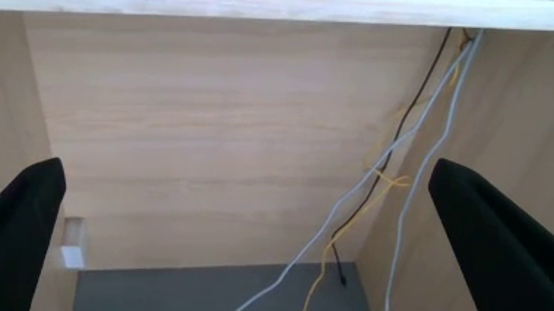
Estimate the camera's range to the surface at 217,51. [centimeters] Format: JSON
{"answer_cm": 80.8}

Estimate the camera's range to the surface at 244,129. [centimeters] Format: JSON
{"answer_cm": 93.1}

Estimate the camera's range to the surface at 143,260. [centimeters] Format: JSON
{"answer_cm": 113.6}

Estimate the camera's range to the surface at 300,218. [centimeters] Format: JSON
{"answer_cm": 113.7}

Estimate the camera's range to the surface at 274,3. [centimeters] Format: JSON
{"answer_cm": 26.1}

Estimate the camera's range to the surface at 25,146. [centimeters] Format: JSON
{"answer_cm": 69.5}

